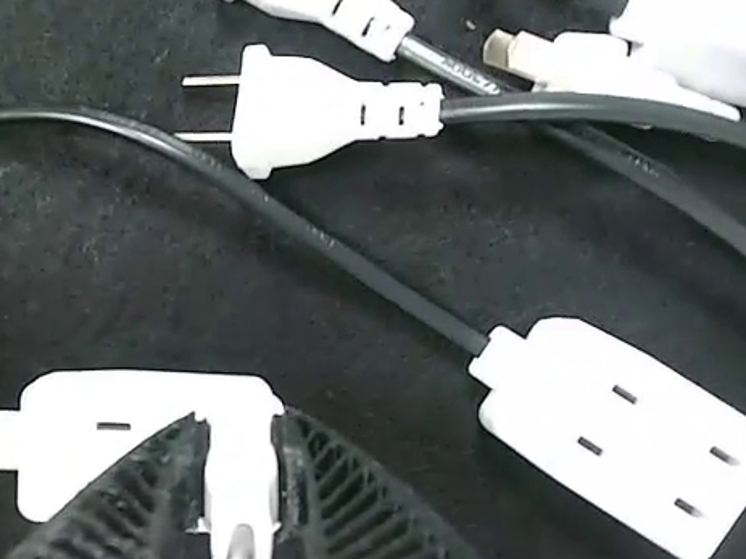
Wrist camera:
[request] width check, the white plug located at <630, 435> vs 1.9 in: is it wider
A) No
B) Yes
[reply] A
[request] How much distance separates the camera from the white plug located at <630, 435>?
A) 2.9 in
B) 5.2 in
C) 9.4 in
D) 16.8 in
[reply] B
